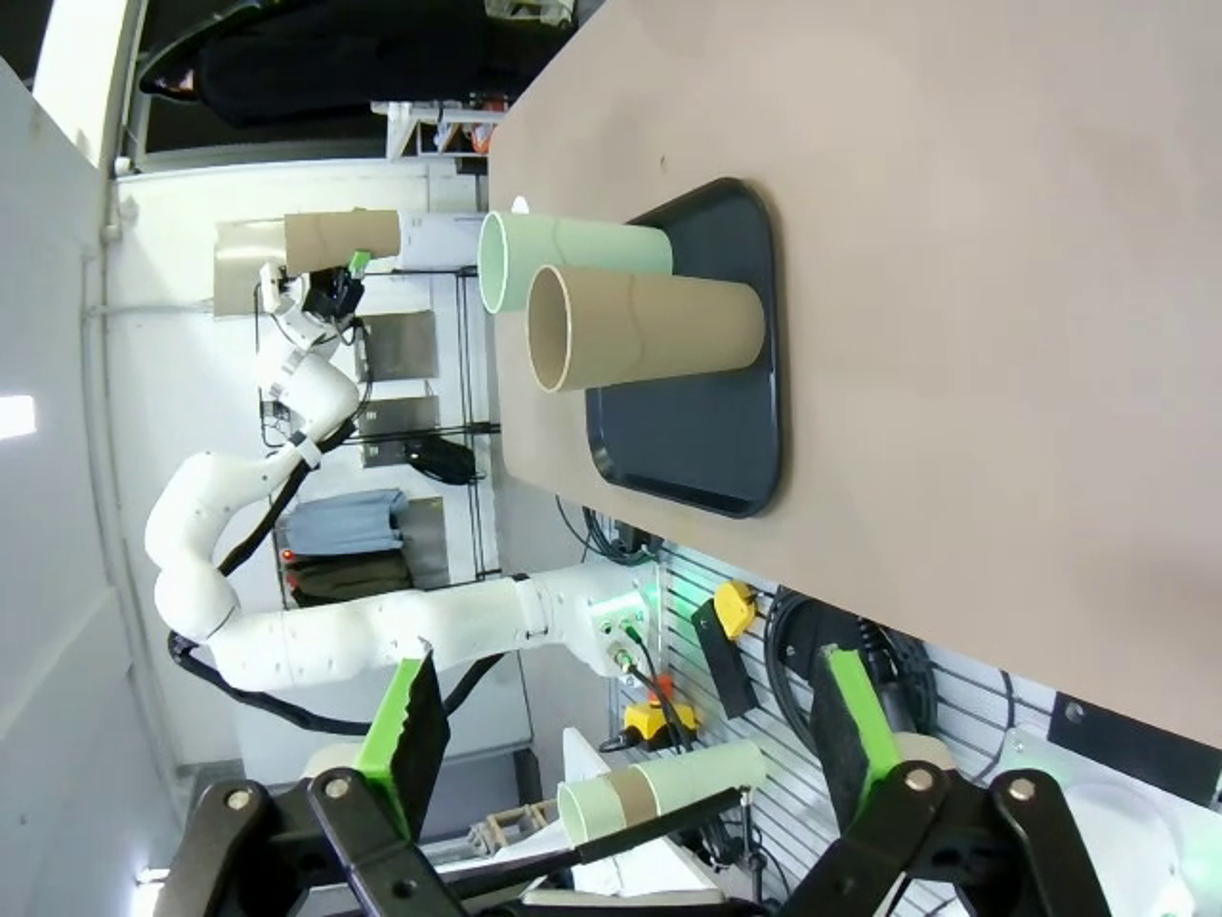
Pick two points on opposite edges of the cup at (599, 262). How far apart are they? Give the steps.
Physical span ≈ 17.2 cm
Edge pixels: (478, 262), (671, 262)
Apparent span = 671 - 478 = 193 px
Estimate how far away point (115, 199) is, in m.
3.29
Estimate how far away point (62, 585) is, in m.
2.77
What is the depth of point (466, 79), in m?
2.09
